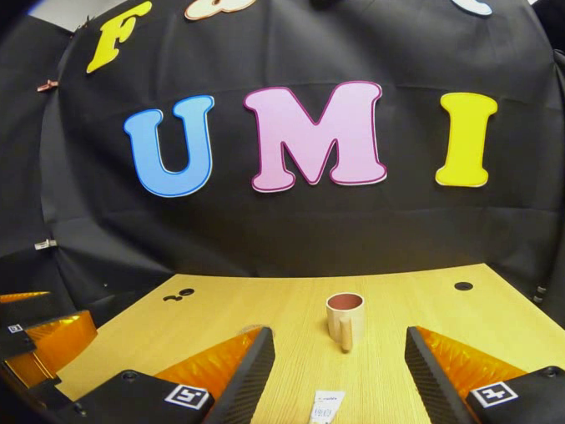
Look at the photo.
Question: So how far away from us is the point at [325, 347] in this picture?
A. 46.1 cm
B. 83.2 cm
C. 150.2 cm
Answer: A

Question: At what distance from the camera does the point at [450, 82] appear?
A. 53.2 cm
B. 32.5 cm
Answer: A

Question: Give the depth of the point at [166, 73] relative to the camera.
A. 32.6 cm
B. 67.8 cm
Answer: B

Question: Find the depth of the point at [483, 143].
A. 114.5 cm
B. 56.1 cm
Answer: B

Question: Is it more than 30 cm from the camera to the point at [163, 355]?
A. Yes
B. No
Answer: A

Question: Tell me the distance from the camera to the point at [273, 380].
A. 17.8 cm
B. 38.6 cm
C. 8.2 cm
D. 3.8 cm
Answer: B

